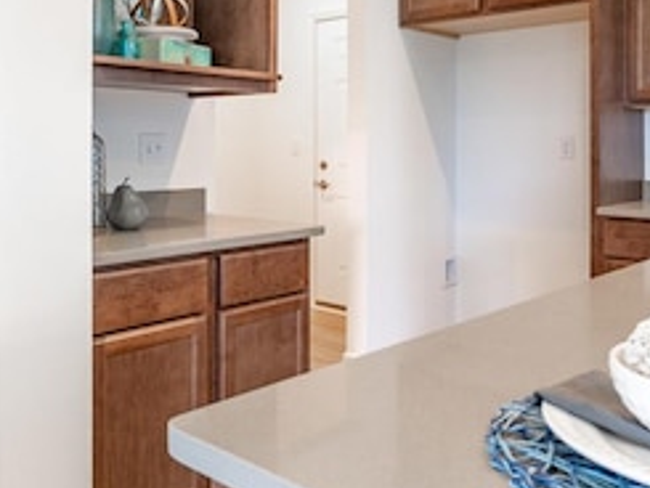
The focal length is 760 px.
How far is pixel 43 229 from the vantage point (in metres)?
1.62

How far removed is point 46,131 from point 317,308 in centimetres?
375

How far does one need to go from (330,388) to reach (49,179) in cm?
101

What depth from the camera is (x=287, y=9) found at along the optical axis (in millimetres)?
5122

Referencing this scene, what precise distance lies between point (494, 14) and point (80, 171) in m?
2.48

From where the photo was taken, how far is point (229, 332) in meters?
2.26

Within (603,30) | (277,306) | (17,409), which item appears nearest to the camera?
(17,409)

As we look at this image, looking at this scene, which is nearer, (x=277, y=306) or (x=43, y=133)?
(x=43, y=133)

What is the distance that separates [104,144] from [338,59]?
9.13 feet

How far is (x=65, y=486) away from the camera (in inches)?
67.8

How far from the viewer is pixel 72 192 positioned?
168 centimetres

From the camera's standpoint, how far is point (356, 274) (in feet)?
12.3

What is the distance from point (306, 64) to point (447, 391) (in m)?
4.45

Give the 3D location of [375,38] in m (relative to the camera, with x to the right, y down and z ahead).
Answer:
(0.23, -1.02, 3.74)

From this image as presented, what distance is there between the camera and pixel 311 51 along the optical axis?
5092 millimetres

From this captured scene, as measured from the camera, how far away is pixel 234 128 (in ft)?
18.1

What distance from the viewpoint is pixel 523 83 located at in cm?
405

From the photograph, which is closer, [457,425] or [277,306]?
[457,425]

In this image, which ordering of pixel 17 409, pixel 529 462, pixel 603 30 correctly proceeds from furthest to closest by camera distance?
pixel 603 30 > pixel 17 409 > pixel 529 462

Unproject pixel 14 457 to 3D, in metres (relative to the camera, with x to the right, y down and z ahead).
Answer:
(-0.68, 0.46, 1.62)

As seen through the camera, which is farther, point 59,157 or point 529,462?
point 59,157

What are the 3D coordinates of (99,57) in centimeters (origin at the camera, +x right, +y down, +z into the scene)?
(-62, -52, 201)

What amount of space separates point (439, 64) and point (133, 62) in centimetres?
241
